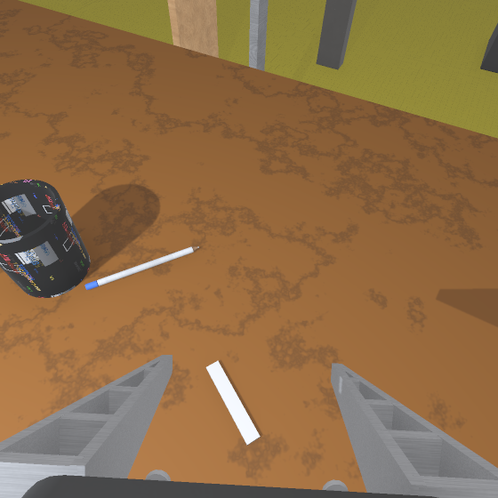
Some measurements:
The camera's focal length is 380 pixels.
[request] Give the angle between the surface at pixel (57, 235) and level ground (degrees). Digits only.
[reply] 90
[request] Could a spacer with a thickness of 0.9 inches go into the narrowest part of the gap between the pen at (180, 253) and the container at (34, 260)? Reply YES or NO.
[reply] NO
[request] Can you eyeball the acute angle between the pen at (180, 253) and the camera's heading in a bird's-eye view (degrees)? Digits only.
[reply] 63
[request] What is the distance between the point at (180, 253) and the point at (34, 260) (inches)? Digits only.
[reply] 6.2
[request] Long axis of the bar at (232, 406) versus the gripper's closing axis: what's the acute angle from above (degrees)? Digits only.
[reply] 57
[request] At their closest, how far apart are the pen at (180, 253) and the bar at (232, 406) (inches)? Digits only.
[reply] 5.6
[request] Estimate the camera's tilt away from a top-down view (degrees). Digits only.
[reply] 37
